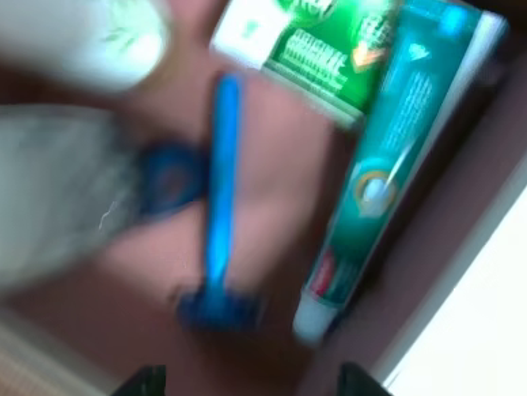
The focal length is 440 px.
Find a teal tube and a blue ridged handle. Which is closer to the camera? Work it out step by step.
Teal tube: pixel (436, 26), depth ≈ 17.6 cm
Blue ridged handle: pixel (228, 94), depth ≈ 20.9 cm
Comparison: 17.6 < 20.9
Answer: teal tube
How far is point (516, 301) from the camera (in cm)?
20.5
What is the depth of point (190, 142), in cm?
22.0
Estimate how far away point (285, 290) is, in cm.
22.4
